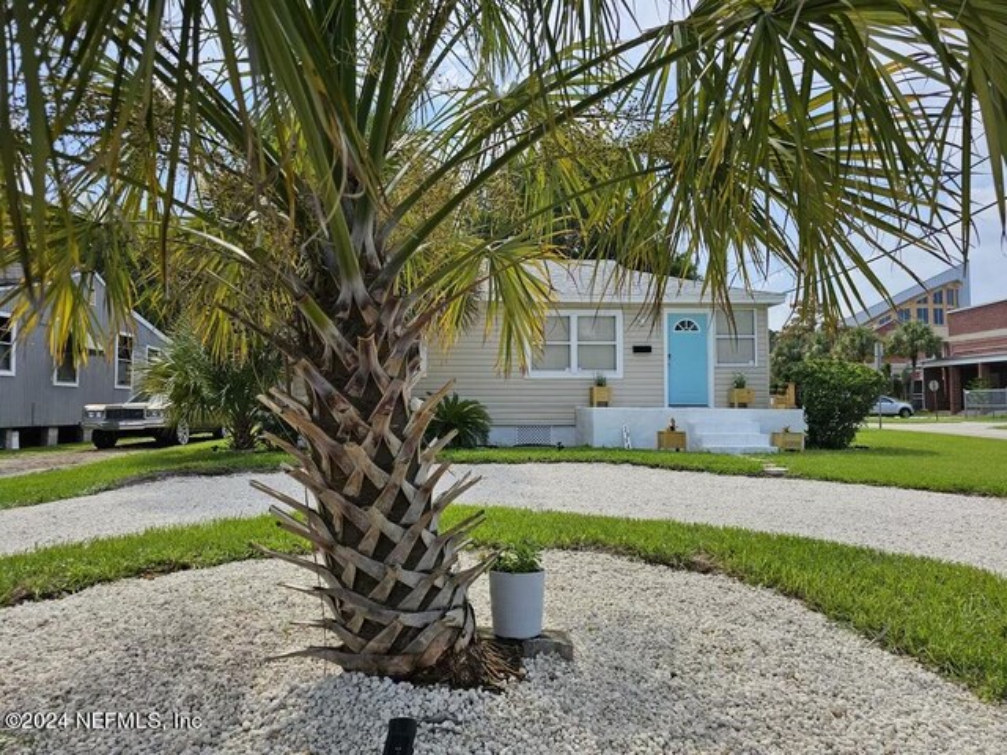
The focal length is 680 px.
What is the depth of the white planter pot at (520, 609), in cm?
326.0
